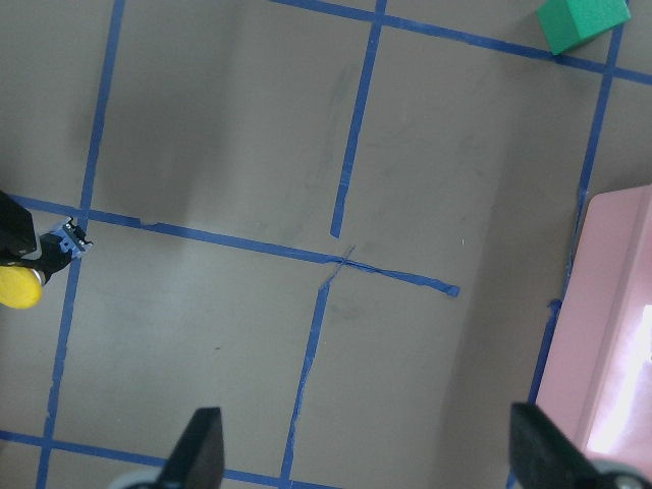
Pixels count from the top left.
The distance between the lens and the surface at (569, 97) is 46.6 centimetres.
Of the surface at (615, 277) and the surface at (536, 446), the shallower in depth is the surface at (536, 446).
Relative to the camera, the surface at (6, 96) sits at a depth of 44.5 centimetres.
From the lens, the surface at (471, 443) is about 48.9 centimetres away.
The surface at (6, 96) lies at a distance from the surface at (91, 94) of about 8.0 centimetres.
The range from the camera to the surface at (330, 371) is 47.7 centimetres.
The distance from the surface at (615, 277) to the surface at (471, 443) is 22.0 centimetres.
